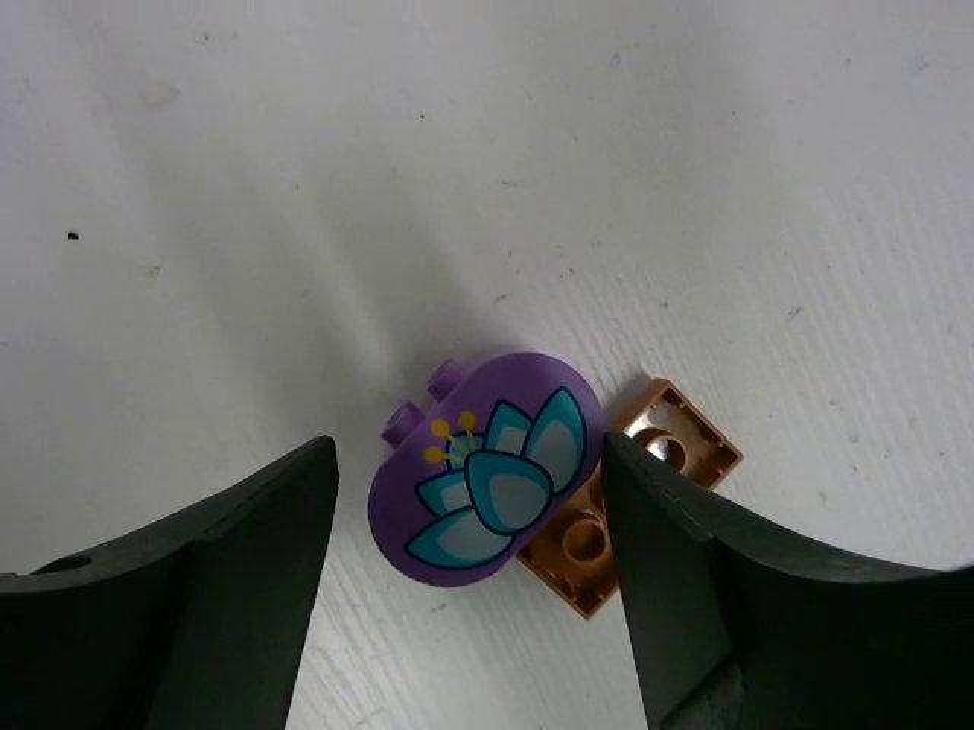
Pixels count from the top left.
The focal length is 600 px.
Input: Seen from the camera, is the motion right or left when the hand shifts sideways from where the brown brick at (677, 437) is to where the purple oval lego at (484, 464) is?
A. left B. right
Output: A
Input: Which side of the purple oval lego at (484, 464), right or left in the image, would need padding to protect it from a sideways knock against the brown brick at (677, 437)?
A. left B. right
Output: B
